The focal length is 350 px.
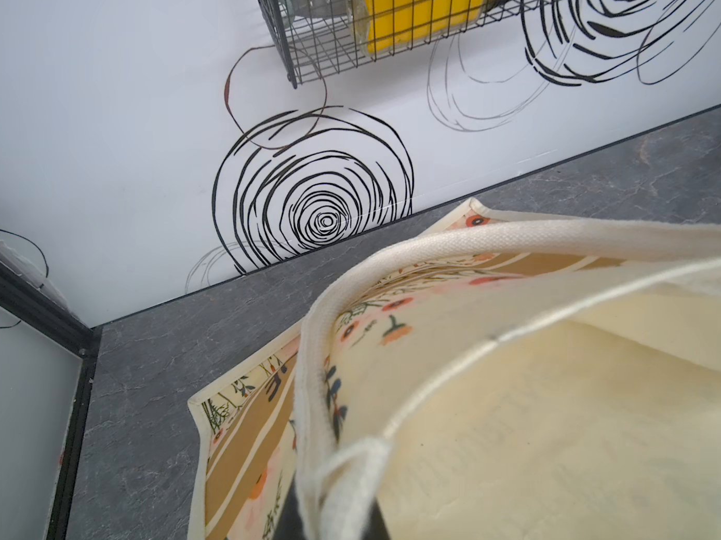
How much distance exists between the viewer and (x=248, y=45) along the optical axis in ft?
1.230

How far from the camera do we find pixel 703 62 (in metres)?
0.586

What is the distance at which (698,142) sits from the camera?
0.585 metres

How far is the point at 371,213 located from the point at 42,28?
433 mm

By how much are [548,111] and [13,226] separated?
0.764 metres

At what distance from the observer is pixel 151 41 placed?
34.4 cm

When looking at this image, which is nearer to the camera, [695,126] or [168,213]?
[168,213]

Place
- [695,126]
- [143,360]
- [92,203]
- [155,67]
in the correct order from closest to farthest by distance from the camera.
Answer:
[155,67] → [92,203] → [143,360] → [695,126]

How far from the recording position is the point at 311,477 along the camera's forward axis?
81mm

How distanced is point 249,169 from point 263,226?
90 mm

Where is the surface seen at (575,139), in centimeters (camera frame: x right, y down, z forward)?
(34.7, -19.9, 60.8)

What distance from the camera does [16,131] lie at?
13.92 inches

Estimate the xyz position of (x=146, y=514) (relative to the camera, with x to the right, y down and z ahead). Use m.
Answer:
(-0.231, 0.247, 0.349)

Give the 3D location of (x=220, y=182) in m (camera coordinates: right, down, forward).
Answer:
(-0.194, -0.112, 0.467)

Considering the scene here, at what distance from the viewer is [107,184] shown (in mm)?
420

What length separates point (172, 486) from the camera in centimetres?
36.3

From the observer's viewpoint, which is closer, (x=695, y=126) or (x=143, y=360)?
(x=143, y=360)

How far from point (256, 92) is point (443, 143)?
0.915 ft

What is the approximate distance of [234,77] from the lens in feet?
1.282

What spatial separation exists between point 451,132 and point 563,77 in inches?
6.66

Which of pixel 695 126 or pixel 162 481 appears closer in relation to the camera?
pixel 162 481

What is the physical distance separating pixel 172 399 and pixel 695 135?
85.3 cm

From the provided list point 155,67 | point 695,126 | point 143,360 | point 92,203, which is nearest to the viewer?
point 155,67
